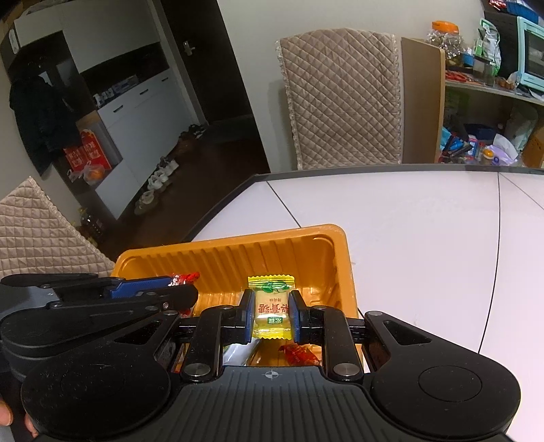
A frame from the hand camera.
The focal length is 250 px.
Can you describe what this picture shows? A black gripper is at an open yellowish-brown box with small colorful items on a white table, with quilted chair covers and a cluttered shelf in the background.
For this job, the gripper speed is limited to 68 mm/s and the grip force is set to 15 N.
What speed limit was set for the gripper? The gripper speed is limited to 68 mm/s.
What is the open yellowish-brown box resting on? The white table.
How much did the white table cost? The photo can't show that.
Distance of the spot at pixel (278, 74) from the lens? Approx. 992 millimetres
